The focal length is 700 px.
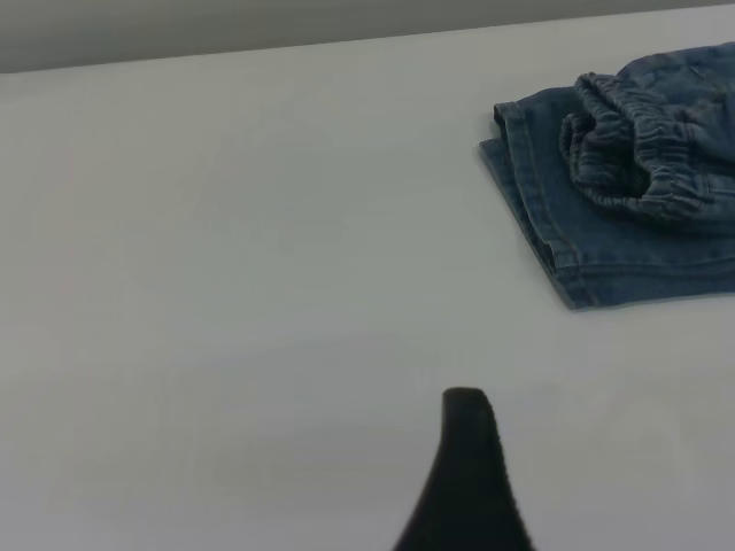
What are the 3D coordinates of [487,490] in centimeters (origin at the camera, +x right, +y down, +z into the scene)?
(1.5, 2.7, 9.3)

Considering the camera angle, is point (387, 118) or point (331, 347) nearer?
point (331, 347)

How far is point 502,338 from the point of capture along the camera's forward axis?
19.85 inches

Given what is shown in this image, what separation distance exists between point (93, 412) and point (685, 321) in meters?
0.416

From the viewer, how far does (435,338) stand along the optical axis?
0.504 metres

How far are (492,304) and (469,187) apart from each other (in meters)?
0.121

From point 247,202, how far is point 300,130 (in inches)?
3.80

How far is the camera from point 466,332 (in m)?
0.507

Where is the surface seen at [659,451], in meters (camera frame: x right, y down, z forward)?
(0.182, 0.107, 0.454)

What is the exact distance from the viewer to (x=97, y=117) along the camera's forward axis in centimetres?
64.5

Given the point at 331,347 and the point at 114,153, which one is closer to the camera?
the point at 331,347

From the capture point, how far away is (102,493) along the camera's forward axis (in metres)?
0.439

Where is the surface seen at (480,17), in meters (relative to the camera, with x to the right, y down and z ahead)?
(0.116, -0.294, 0.781)

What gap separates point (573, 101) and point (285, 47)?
290 millimetres

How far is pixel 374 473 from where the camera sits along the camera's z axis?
1.462 feet

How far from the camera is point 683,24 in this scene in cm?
72.7

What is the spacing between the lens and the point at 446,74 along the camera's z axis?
2.236ft

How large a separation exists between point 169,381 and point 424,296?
191 mm

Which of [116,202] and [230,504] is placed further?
[116,202]

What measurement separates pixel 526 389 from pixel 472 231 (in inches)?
5.68

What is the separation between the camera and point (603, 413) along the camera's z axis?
1.540 ft
